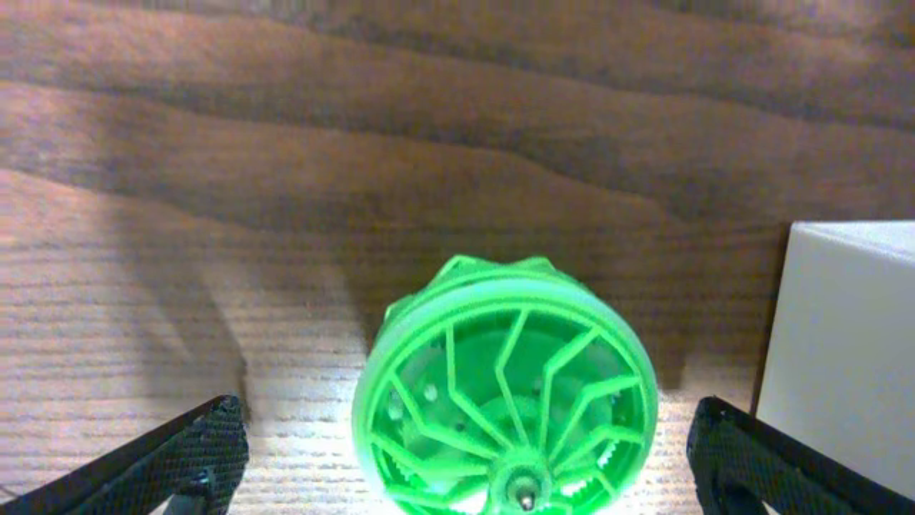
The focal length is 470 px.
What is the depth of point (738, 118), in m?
0.089
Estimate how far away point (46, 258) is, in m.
0.087
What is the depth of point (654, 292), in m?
0.098
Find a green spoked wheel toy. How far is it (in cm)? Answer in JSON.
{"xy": [508, 386], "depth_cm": 7.9}
